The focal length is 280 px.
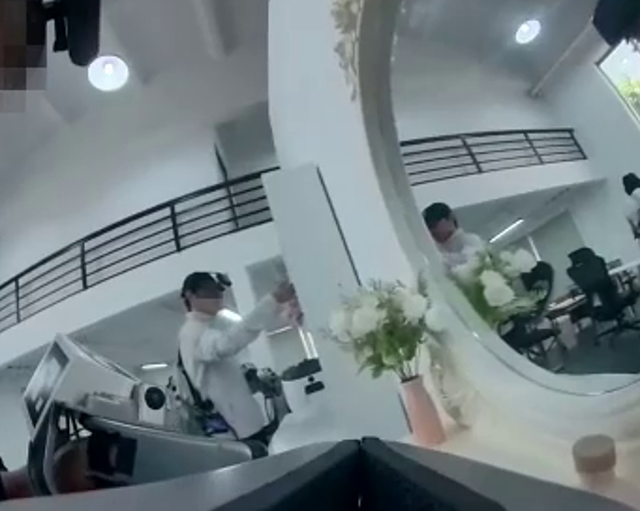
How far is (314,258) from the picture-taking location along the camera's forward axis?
3.845ft

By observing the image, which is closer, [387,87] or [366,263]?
[387,87]

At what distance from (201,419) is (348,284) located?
980 mm

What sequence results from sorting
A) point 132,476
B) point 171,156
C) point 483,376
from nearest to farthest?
point 132,476 → point 483,376 → point 171,156

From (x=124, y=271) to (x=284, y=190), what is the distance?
3381mm

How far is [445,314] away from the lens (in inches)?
14.37

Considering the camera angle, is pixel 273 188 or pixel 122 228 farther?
pixel 122 228

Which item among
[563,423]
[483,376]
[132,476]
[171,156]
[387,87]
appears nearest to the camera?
[132,476]

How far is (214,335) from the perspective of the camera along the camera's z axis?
129.0cm

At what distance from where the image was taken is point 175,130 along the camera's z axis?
428.1 centimetres

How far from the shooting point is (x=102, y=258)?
3595mm

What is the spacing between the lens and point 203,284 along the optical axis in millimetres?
1395

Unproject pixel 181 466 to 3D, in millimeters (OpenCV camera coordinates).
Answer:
(-73, 101, 113)

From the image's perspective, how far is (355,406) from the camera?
962 mm

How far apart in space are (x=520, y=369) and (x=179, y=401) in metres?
1.457

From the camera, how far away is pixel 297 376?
2.252 meters

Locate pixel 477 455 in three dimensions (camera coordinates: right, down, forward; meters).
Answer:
(0.237, 0.301, 0.326)

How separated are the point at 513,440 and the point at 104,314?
4.379m

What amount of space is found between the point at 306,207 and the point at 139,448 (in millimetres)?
1180

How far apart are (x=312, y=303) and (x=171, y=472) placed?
999 mm

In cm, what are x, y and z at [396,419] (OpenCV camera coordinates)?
(28.5, 62.4, 94.1)

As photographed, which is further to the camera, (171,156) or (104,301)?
(171,156)

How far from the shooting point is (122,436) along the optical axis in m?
0.116
